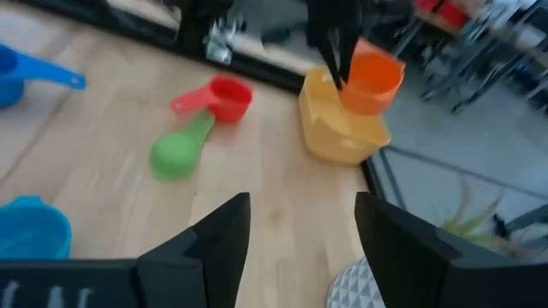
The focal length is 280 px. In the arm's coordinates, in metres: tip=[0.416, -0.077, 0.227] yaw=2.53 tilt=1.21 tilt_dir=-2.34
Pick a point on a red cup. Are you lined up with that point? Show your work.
Red cup: pixel (223, 103)
Going straight down, the gripper lands: below the picture
Offset right in the picture ≈ -0.029 m
Offset up in the picture ≈ 0.297 m
Picture right, in the arm's axes = (cos(yaw), sin(yaw)) = (cos(2.53), sin(2.53)) = (-0.819, 0.574)
Picture up, in the arm's axes = (-sin(yaw), cos(yaw)) = (-0.574, -0.819)
Move = offset right · picture right + offset up · picture up = -0.029 · (-0.819, 0.574) + 0.297 · (-0.574, -0.819) = (-0.147, -0.260) m
Goal = tip + move = (0.416, -0.077) + (-0.147, -0.260) = (0.269, -0.337) m
Length of the move = √((-0.147)² + (-0.260)²) = 0.299 m
Lined up (within 0.02 m)? 0.299 ≥ 0.02, so no
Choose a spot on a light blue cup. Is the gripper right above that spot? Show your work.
Light blue cup: pixel (35, 225)
Going straight down, the gripper lands: below the picture
Offset right in the picture ≈ -0.163 m
Offset up in the picture ≈ 0.072 m
Picture right, in the arm's axes = (cos(yaw), sin(yaw)) = (cos(2.53), sin(2.53)) = (-0.819, 0.574)
Picture up, in the arm's axes = (-sin(yaw), cos(yaw)) = (-0.574, -0.819)
Move = offset right · picture right + offset up · picture up = -0.163 · (-0.819, 0.574) + 0.072 · (-0.574, -0.819) = (0.092, -0.153) m
Goal = tip + move = (0.416, -0.077) + (0.092, -0.153) = (0.508, -0.230) m
Length of the move = √(0.092² + (-0.153)²) = 0.179 m
Lined up (within 0.02 m)? 0.179 ≥ 0.02, so no
